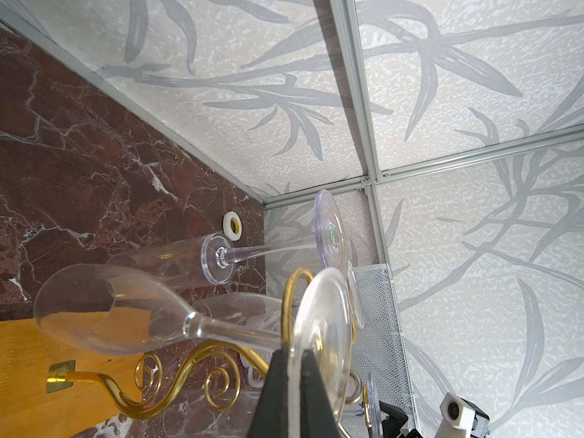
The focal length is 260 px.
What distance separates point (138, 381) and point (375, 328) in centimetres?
57.8

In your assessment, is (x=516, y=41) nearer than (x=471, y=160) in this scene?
Yes

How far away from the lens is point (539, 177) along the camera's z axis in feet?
2.325

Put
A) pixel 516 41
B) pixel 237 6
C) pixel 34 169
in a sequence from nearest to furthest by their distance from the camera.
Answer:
1. pixel 34 169
2. pixel 237 6
3. pixel 516 41

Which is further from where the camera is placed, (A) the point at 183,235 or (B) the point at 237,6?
(A) the point at 183,235

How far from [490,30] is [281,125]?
40.3 cm

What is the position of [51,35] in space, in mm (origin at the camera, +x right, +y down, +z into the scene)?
(-340, -243, 374)

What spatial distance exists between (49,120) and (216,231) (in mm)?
357

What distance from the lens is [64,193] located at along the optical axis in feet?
1.142

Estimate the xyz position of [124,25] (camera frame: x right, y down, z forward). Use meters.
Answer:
(-0.238, -0.257, 0.374)

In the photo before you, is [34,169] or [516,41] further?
[516,41]

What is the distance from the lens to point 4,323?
26.3 centimetres

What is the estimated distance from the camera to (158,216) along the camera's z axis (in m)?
0.487

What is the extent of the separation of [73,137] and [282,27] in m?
0.335

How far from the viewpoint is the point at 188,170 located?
580mm

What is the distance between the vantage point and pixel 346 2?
331 millimetres

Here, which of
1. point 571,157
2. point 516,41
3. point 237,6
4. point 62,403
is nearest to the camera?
point 62,403

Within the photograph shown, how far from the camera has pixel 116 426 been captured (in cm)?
36.4

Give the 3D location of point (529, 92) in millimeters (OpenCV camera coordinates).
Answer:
(511, -254, 558)

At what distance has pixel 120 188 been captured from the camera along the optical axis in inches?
16.69

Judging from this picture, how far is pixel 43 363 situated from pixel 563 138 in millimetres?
1121

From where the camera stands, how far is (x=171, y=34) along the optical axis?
0.391 metres

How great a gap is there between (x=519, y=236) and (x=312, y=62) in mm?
682
